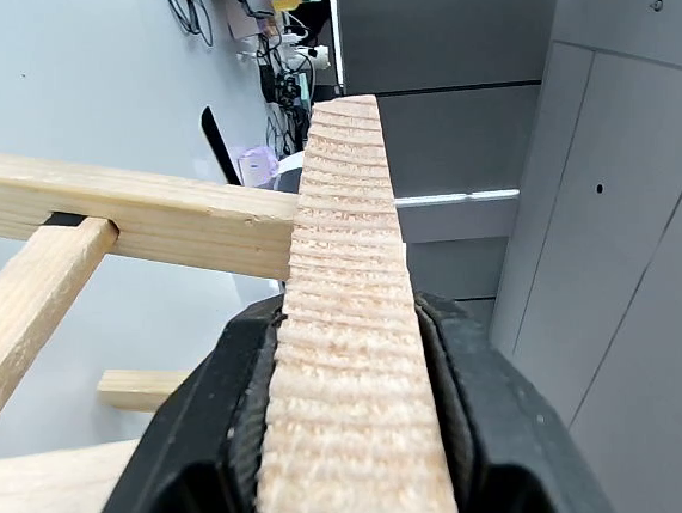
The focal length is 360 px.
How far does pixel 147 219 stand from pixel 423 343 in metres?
0.112

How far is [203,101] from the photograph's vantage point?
598mm

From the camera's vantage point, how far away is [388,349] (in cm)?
6.8

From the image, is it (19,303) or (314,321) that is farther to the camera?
(19,303)

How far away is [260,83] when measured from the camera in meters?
1.031

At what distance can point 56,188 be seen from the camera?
13.3 cm

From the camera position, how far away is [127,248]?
0.145 meters

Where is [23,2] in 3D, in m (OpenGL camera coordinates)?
(-0.227, 0.181, -0.265)

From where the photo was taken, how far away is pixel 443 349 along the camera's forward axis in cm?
6.5

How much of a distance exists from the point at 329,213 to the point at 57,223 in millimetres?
108

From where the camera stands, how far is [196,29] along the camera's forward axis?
58.4 cm

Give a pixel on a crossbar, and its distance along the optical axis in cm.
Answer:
(14,324), 10.3 cm

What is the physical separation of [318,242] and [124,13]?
455 mm

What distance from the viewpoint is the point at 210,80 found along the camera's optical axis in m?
0.641

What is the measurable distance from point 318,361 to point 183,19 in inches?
25.13

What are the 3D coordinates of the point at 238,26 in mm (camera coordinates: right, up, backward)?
(-209, 466, -769)

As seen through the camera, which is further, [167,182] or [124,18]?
[124,18]
